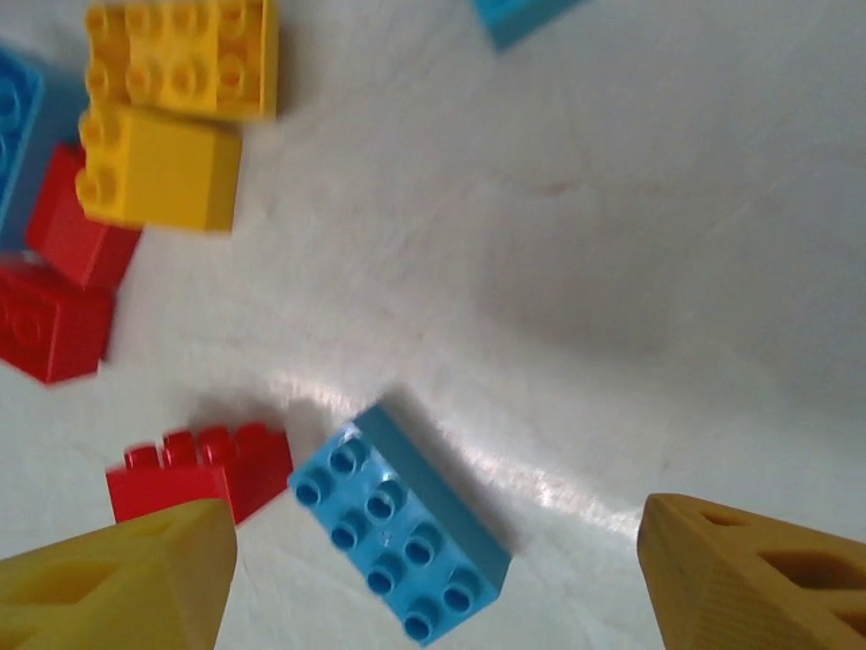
1. Would a ruler show the studs-up blue brick as wider than 0.09 m?
(A) No (B) Yes
(A) No
2. How big is the studs-up blue brick along its longest side?
(A) 0.22 m (B) 0.06 m (C) 0.14 m (D) 0.09 m
(B) 0.06 m
3. What's the camera's distance to the studs-up blue brick?
(A) 0.09 m (B) 0.15 m
(B) 0.15 m
